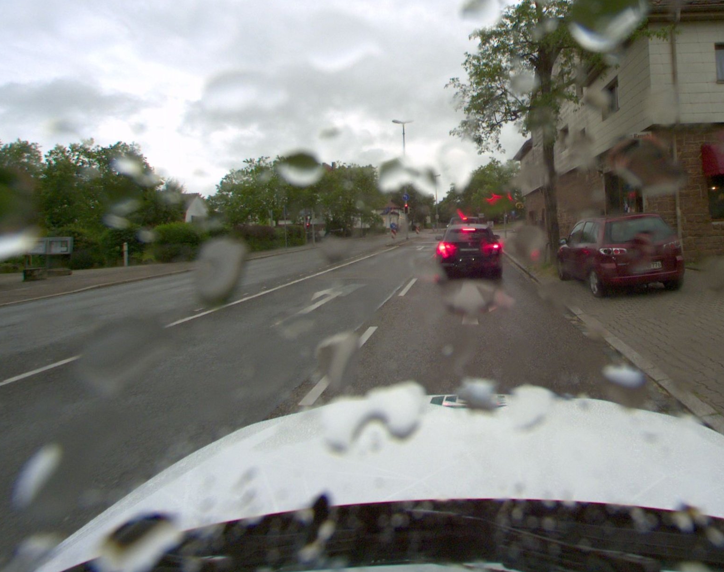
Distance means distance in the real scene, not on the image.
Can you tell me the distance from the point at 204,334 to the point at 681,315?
6902 millimetres

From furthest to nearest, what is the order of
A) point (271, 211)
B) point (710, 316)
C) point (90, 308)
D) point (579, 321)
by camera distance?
point (271, 211) > point (90, 308) > point (579, 321) > point (710, 316)

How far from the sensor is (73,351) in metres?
6.91

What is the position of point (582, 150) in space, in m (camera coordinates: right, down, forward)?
(9.16, -5.46, 17.02)

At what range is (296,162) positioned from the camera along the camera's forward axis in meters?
65.7

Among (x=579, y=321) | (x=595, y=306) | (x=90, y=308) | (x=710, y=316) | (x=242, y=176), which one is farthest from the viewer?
(x=242, y=176)

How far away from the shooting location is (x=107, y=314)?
9.99m

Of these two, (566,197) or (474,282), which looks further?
(566,197)

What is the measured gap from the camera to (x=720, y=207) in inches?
419

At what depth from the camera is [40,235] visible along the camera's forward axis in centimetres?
2791

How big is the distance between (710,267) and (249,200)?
204 feet

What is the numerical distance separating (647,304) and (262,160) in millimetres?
62410

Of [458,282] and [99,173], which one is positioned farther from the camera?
[99,173]

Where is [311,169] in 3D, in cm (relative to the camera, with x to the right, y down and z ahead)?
(-679, -1640, 6645)

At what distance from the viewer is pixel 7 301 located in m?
14.4

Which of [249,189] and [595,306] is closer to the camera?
[595,306]

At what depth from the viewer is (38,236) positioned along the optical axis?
31.3 m

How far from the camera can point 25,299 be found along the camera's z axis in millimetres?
14749

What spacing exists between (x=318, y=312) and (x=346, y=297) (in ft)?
5.20

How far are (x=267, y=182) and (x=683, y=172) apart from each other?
183ft

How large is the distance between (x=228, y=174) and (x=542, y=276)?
60297 millimetres

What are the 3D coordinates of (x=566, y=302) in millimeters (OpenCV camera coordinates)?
(3703, 338, 7784)

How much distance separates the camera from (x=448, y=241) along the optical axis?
475 inches
